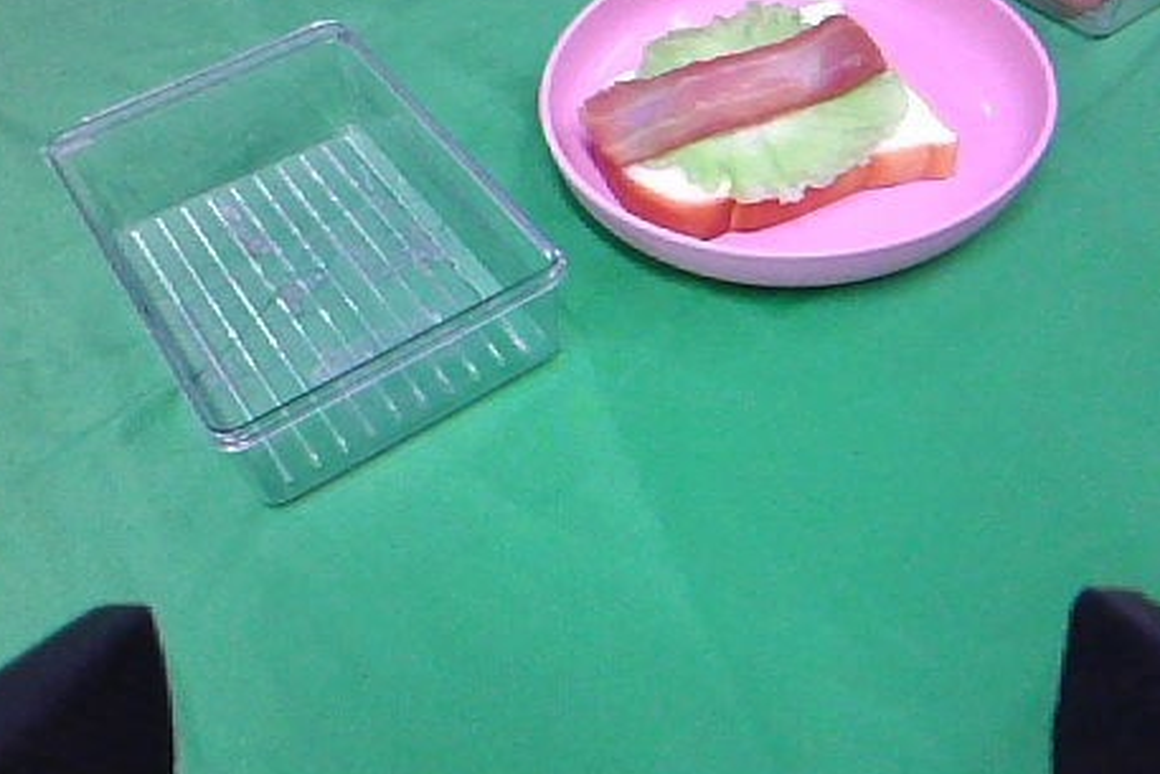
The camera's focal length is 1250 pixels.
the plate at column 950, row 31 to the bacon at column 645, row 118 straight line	151 mm
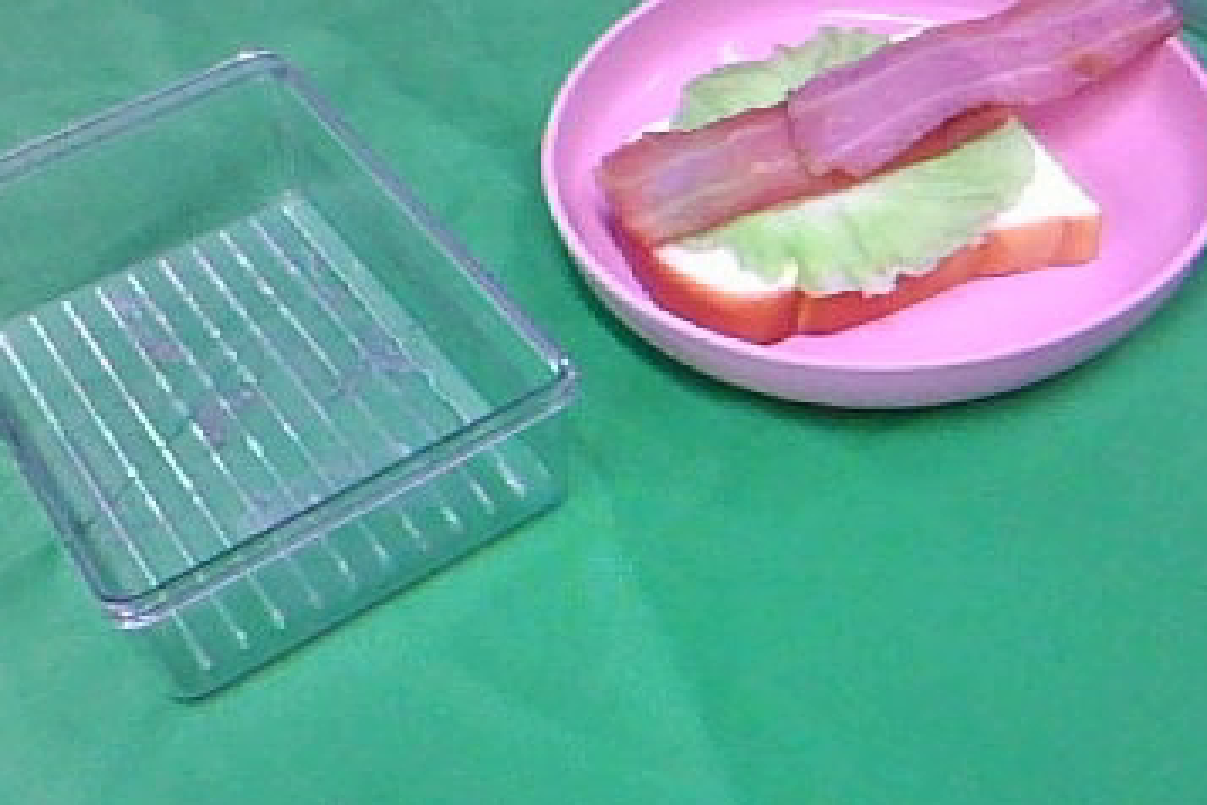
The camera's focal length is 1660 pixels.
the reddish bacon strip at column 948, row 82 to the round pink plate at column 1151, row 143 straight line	69 mm
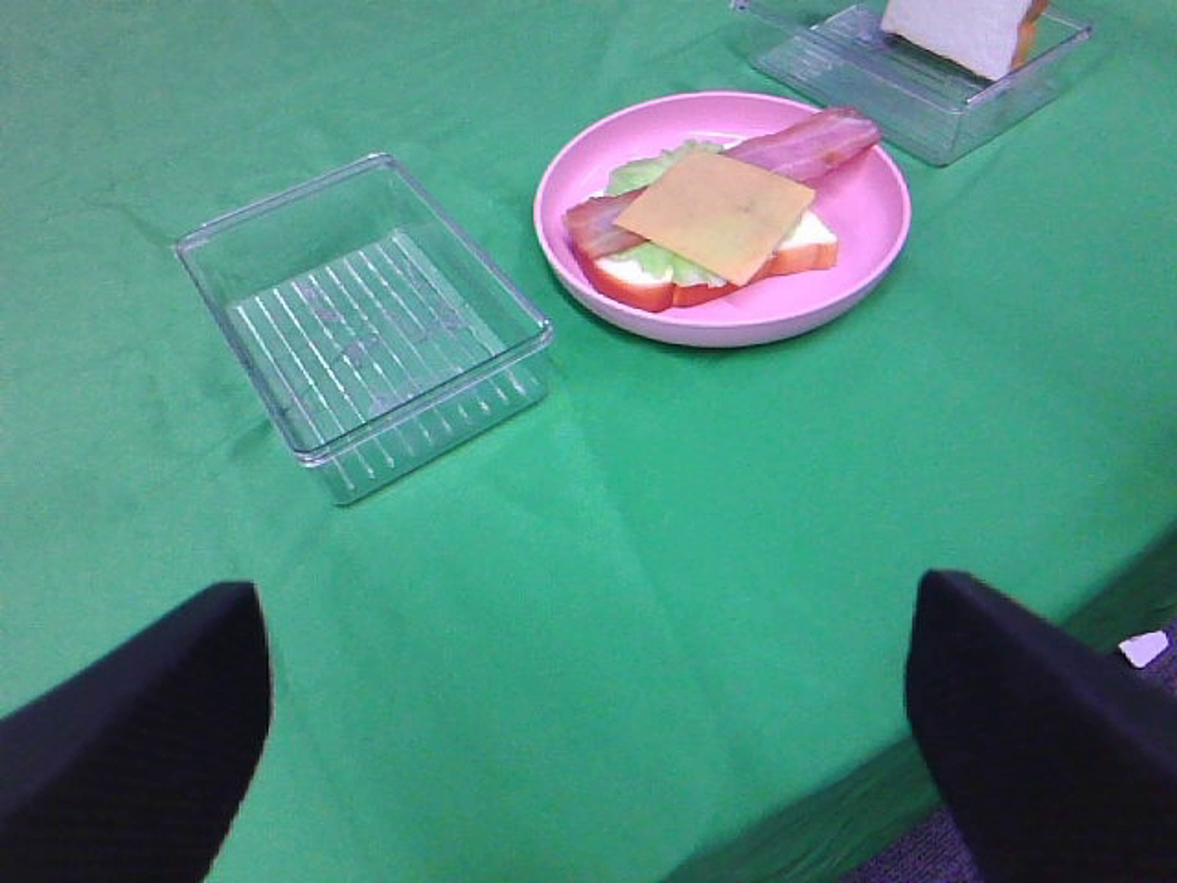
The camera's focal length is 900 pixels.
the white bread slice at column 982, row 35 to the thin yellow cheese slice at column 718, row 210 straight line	253 mm
